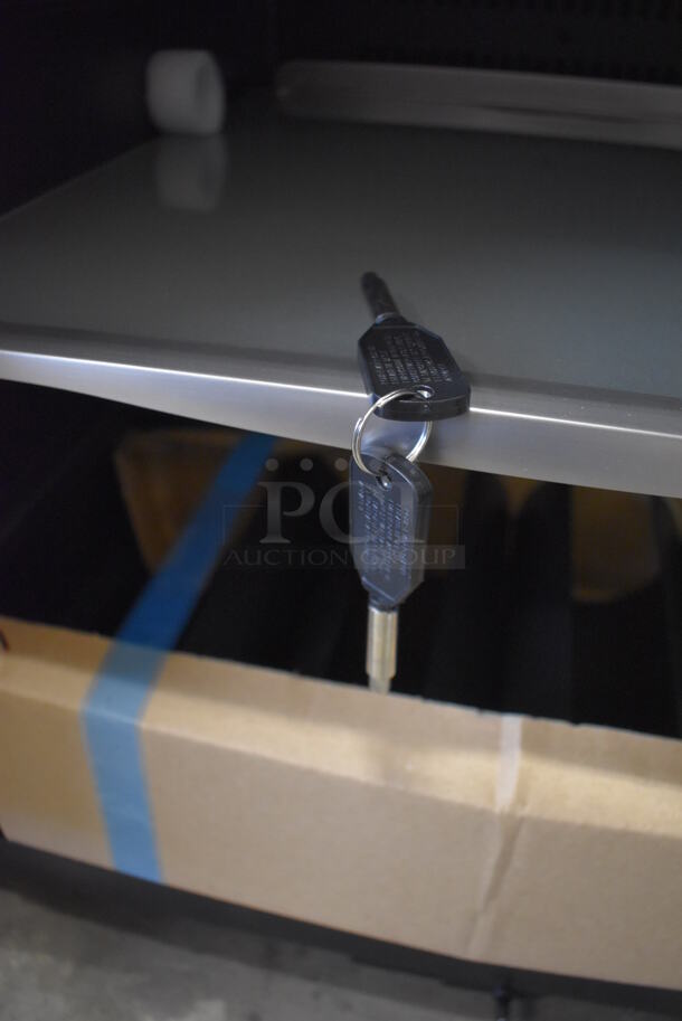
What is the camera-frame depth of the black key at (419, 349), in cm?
21.2
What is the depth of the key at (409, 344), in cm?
21.2
